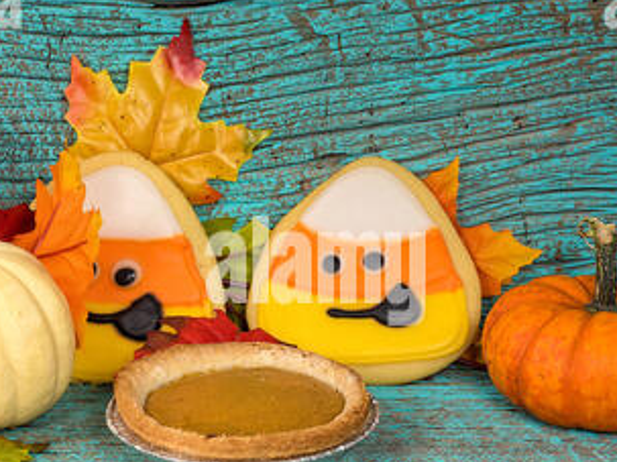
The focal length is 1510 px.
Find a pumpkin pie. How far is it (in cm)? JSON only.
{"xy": [241, 401], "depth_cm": 68.4}
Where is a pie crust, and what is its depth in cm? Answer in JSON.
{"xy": [239, 359], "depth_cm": 73.0}
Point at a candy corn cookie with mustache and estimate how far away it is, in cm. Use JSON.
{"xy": [369, 275], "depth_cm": 77.6}
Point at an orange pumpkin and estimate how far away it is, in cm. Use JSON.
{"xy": [601, 347], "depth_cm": 70.4}
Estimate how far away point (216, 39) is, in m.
0.80
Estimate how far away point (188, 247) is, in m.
0.78
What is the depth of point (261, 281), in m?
0.79
